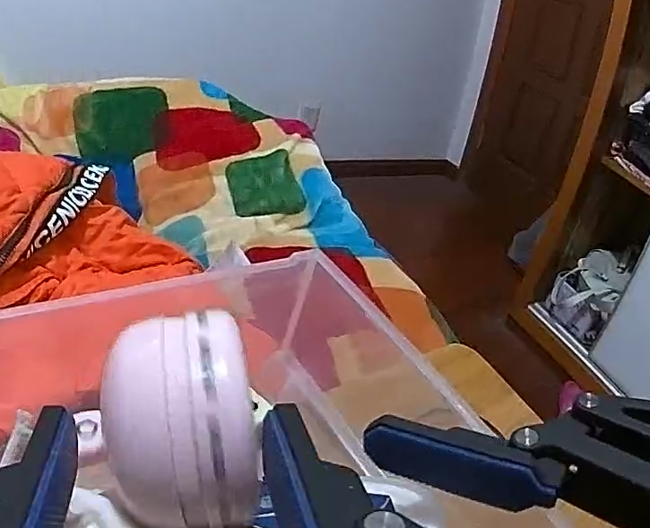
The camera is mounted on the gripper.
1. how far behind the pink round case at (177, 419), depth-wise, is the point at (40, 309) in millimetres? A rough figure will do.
Roughly 56 mm.
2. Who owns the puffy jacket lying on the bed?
Can't tell from the photo
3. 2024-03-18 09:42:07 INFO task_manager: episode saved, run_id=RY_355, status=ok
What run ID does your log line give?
The run ID in the log line is RY_355.
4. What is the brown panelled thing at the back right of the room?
A wooden door
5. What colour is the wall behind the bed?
Pale bluish grey
